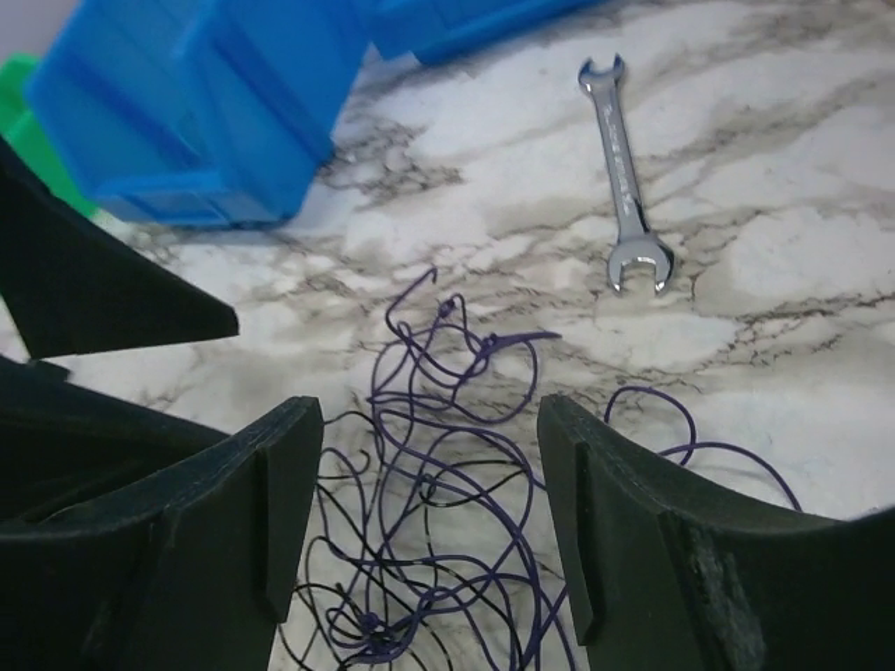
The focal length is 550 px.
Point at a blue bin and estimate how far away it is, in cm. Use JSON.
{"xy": [221, 129], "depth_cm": 28.4}
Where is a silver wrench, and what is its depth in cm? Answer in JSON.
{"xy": [638, 245], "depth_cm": 24.5}
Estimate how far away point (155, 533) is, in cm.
6.8
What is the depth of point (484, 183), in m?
0.301
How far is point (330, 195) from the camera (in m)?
0.349
